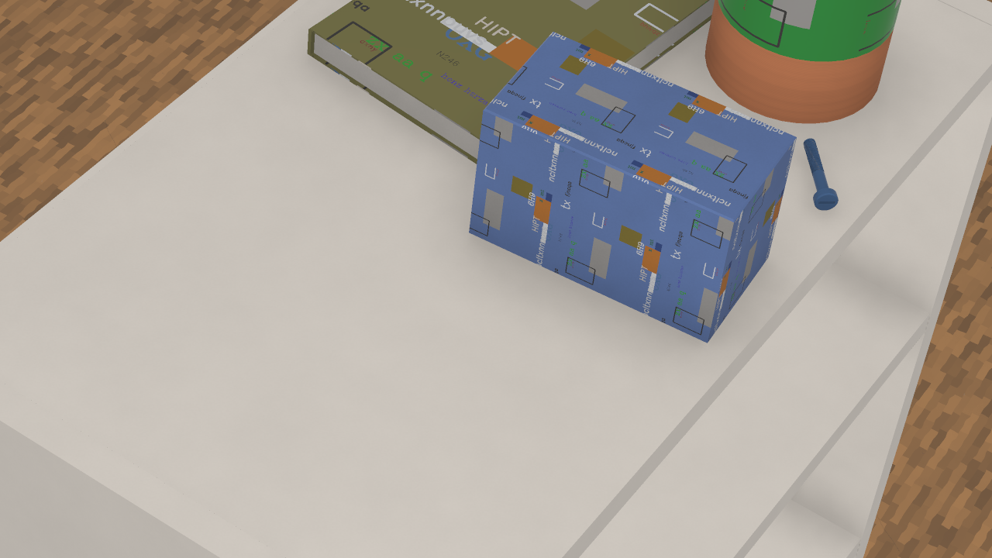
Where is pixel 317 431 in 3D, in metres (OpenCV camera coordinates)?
(-0.075, 0.064, 1.087)

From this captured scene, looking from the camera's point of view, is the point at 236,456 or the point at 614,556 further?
the point at 614,556

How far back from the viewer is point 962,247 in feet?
10.269

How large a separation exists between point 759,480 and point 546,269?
0.252 metres

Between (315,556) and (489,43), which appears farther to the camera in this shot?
(489,43)

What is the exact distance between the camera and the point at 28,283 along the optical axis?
44.55 inches

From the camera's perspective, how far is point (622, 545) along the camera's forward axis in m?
1.323

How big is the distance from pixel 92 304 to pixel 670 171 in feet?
0.849

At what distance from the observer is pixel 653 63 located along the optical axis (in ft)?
4.175

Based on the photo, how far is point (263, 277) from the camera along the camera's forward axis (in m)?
1.147

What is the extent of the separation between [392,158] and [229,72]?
3.78 inches

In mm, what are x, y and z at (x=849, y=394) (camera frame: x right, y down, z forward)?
(193, 63, 1410)

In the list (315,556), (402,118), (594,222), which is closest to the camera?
(315,556)

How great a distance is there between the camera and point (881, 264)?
145.9 cm

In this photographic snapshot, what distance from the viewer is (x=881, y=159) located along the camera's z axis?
123.8 centimetres

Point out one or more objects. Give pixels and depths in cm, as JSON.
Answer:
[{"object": "box", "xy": [629, 184], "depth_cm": 110.6}]

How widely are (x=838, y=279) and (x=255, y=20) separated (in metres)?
1.930

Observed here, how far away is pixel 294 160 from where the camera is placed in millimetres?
1201
